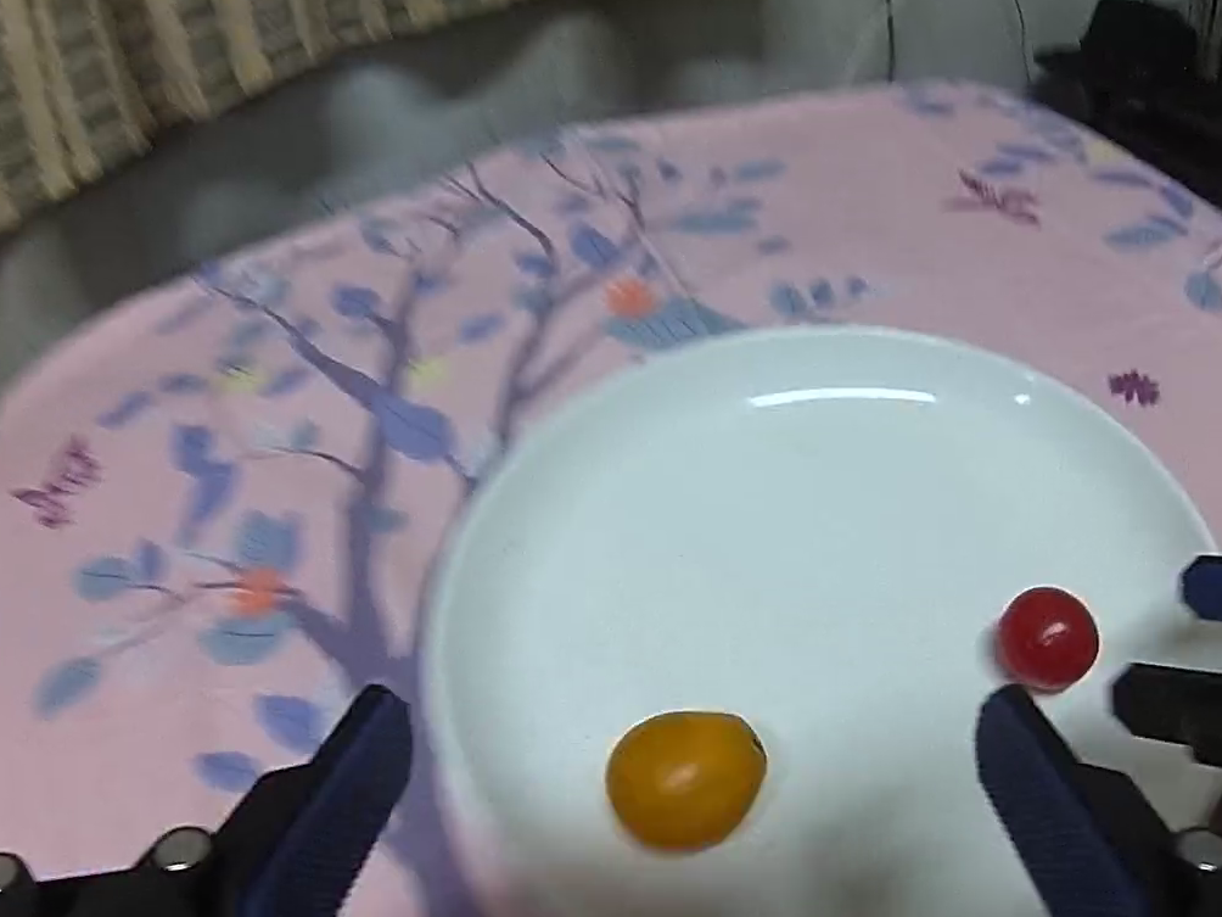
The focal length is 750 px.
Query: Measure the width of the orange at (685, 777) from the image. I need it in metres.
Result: Around 0.039 m.
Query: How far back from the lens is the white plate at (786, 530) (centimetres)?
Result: Around 26.7 cm.
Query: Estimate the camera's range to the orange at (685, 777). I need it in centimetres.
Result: Around 17.4 cm.
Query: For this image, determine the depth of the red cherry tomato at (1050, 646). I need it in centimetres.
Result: Around 19.9 cm.
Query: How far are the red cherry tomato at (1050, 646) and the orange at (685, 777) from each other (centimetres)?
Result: Around 11.2 cm.
